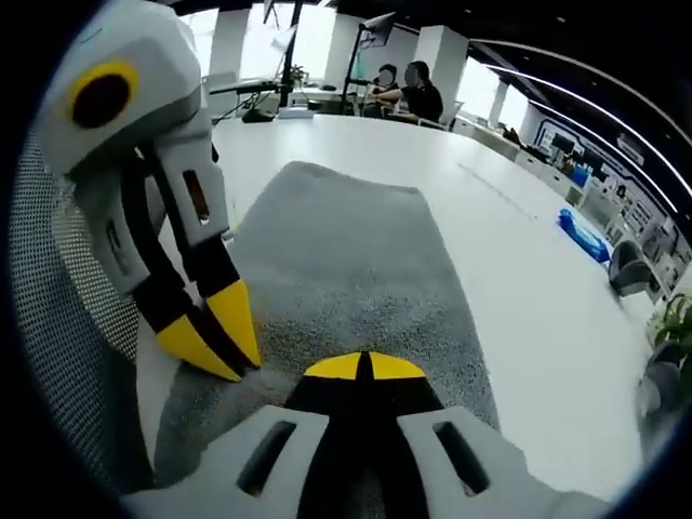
Compute the norm of the vector from the spot at (537, 359) to the spot at (187, 320). Give it in centimetres. Answer in JSON.
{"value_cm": 24.3}
What distance separates the spot at (187, 320) from the camera in centimetres? Answer in JSON.
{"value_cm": 7.8}
Let me know whether the spot at (265, 243) is farther from the camera than 30 centimetres. Answer in JSON.
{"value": false}
